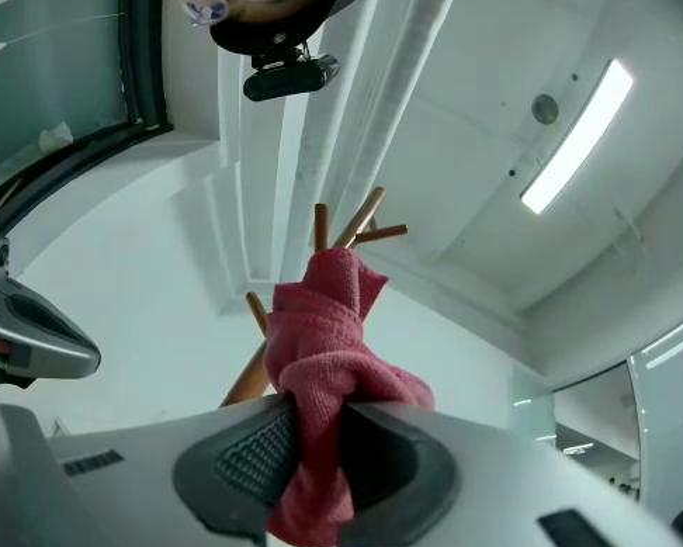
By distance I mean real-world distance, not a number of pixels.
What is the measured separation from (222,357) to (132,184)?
0.99 meters

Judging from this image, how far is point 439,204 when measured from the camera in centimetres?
198.0

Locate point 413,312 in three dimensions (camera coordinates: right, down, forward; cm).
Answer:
(61.1, 32.4, 173.0)

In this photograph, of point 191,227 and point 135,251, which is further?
point 191,227

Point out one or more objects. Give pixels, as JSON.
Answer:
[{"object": "cloth", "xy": [322, 353]}]

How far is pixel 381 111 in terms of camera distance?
57.4 cm

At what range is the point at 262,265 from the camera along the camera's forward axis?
136.7 cm

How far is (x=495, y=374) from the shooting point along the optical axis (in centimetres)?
158.9

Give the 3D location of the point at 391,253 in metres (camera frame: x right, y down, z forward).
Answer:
(0.540, -0.215, 2.288)

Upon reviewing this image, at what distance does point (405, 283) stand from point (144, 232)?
2019 mm

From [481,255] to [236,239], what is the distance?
2440mm

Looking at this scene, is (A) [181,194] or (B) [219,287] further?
(B) [219,287]

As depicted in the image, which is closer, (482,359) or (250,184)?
(250,184)

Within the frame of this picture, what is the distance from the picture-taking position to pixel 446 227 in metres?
2.12

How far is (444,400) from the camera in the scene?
1301 millimetres

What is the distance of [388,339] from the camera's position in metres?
1.48

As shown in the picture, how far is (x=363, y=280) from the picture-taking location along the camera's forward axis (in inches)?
4.85

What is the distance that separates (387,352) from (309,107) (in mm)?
1418
